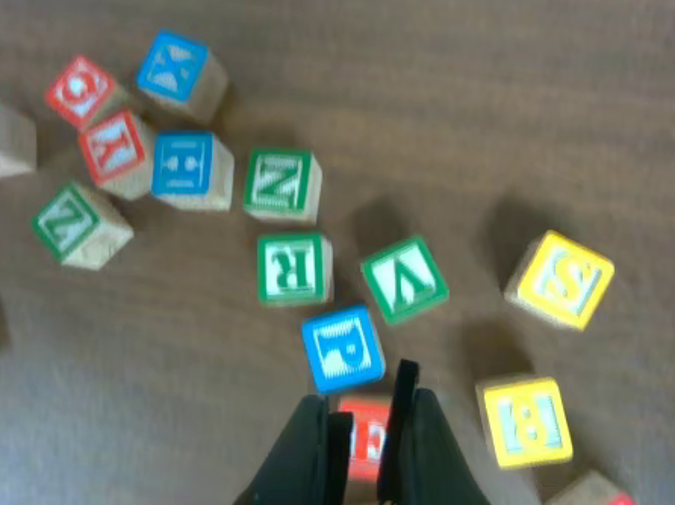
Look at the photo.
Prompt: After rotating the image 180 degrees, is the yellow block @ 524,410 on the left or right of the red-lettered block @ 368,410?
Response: left

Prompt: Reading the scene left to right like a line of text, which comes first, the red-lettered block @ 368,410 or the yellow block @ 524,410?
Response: the red-lettered block

